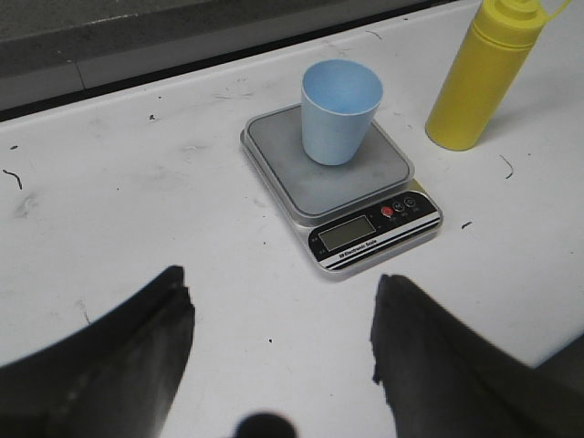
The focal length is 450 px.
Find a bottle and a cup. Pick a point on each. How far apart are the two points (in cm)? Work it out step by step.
Bottle: at (505, 27), depth ≈ 40.9 cm
Cup: at (341, 90), depth ≈ 44.4 cm
Offset in the image plane ≈ 15.2 cm
Depth offset = 44.4 - 40.9 = 3.5 cm
Total distance = sqrt(offset in the image plane^2 + depth offset^2) = sqrt(15.2^2 + 3.5^2) = 15.6 cm
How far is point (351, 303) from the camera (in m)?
0.409
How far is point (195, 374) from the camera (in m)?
0.363
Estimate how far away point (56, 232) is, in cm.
43.0
